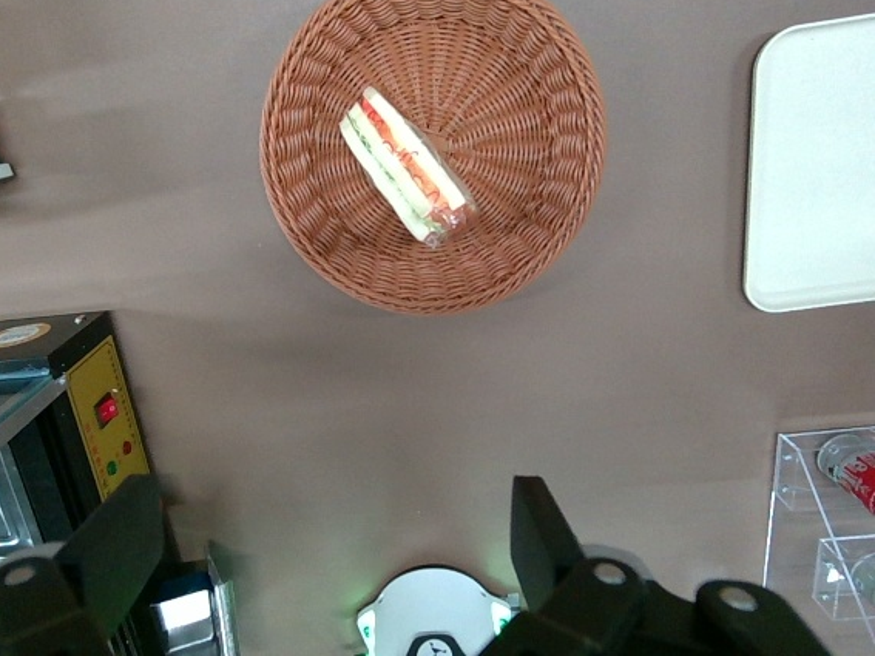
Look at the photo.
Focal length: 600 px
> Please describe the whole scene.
A round woven basket containing a wrapped sandwich rests on a greyish-brown surface, with a white rectangular tray to its right. A black appliance with a yellow panel and a red switch stands at the left, while a transparent container holding an item with a red label is at the lower right. Black gripper parts and a white rounded device with green lights appear along the bottom edge.
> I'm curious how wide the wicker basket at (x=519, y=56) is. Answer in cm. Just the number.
29.2
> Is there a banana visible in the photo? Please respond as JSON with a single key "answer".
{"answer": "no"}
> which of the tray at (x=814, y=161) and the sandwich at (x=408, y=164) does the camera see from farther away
tray
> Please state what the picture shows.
The picture shows an overhead view of a greyish-brown surface holding a round wicker basket with a sandwich in it, a white tray, a black and yellow appliance, and a clear container with a bottle or can inside.
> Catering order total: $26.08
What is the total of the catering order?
$26.08
